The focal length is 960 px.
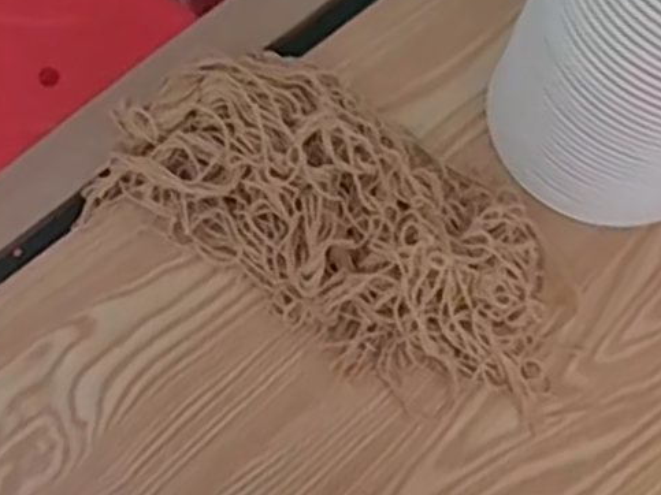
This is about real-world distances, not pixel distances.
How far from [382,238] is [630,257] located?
0.18 metres

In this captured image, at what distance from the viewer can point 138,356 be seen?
2.076 ft

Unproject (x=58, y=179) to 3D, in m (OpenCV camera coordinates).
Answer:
(-0.193, -0.048, 0.666)

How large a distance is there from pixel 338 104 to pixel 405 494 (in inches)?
9.85

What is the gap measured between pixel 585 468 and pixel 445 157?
0.22m

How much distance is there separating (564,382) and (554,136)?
0.528 ft

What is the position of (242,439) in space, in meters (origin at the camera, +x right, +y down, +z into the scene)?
(-0.057, 0.121, 0.624)

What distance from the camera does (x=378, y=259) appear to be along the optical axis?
0.61m

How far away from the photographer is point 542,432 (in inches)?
24.88

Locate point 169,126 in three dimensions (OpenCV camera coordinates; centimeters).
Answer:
(-10.8, -8.1, 63.2)

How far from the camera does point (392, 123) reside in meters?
0.68

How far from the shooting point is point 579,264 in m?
0.66

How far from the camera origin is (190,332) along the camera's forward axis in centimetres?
63.9

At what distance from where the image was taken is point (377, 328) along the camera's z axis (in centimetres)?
63.1

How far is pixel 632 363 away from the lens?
0.65 meters

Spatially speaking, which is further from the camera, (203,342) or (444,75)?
(444,75)

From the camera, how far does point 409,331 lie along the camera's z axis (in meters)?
0.61

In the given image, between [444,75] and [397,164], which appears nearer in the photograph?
[397,164]

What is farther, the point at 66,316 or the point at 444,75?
the point at 444,75

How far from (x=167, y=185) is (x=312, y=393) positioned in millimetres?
164

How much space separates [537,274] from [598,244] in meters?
0.06
